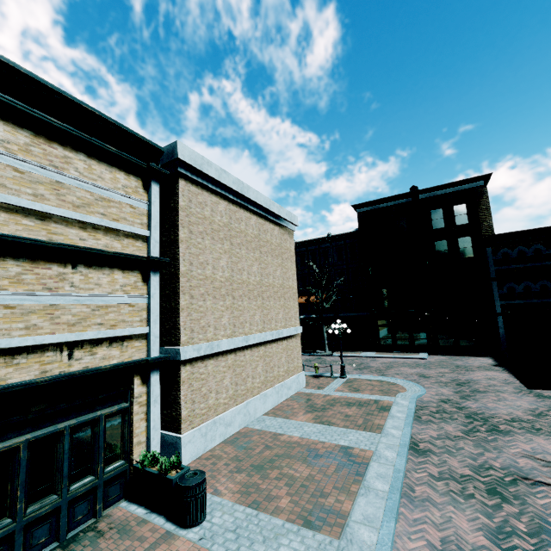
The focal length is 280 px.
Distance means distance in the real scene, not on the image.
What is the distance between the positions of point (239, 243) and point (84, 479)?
9.01 meters

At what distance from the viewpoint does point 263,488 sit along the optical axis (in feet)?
23.3

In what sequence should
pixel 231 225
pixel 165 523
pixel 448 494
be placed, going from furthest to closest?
pixel 231 225, pixel 448 494, pixel 165 523

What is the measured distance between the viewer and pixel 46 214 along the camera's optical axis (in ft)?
19.8

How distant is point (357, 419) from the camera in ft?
36.3

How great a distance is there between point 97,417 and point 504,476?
34.3ft

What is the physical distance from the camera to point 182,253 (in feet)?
30.7

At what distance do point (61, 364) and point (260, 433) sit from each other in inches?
282

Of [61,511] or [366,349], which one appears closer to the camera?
[61,511]

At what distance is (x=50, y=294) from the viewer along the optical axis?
592 cm

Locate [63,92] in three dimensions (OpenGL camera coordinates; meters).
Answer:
(-4.81, 4.15, -6.24)

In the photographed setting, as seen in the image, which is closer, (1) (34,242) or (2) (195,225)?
(1) (34,242)

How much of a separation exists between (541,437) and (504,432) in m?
0.96

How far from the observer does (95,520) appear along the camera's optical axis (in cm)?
632

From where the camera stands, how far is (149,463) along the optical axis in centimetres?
675

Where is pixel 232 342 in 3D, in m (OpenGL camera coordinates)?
(-1.73, -2.65, -10.94)

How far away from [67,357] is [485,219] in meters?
29.2

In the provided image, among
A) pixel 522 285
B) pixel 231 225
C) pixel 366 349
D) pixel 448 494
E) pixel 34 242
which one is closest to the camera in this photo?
pixel 34 242

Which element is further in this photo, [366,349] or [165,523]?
[366,349]

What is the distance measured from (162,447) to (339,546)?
19.6ft

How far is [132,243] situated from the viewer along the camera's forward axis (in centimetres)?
775

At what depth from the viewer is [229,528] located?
5809 millimetres

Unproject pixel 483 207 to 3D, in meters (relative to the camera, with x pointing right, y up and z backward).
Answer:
(17.83, 5.87, -23.62)
